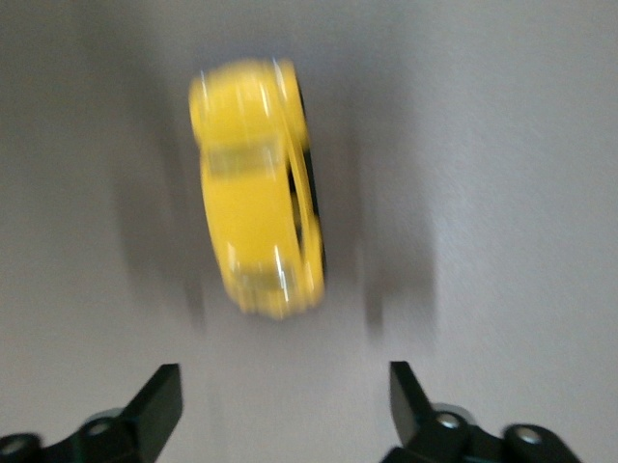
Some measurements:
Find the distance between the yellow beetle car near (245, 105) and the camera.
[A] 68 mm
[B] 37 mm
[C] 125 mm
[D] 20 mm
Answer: [C]
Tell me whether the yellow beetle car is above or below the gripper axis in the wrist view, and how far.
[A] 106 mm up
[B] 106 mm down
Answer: [A]
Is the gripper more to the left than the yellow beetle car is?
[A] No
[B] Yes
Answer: [A]
